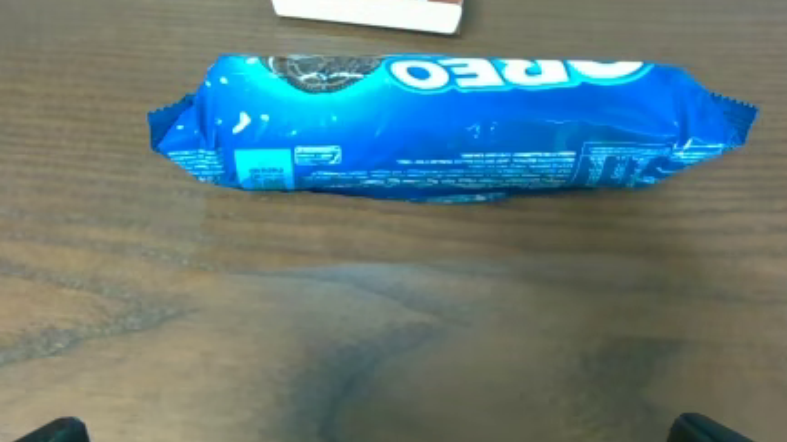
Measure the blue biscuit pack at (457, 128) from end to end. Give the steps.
Physical span ≈ 17.5 cm
Edges: (148, 118), (745, 138)
Span in pixels = √((745 − 148)² + (138 − 118)²) = 597 px
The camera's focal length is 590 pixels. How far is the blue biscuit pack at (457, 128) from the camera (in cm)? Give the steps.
Depth = focal length × physical span ÷ span in pixels = 590 × 17.5 ÷ 597 = 17.3 cm
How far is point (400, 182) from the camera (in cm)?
18.9
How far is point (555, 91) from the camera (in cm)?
17.9
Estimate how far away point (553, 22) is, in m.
0.249
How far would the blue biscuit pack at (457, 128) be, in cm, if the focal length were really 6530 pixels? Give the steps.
Depth = focal length × physical span ÷ span in pixels = 6530 × 17.5 ÷ 597 = 191.4 cm
